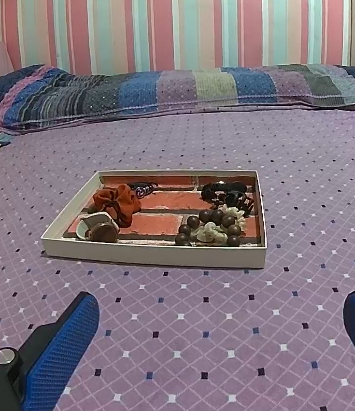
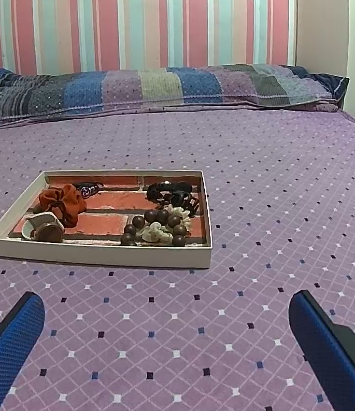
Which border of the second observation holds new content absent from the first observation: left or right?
right
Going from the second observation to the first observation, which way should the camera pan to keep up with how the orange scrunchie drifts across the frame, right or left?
right
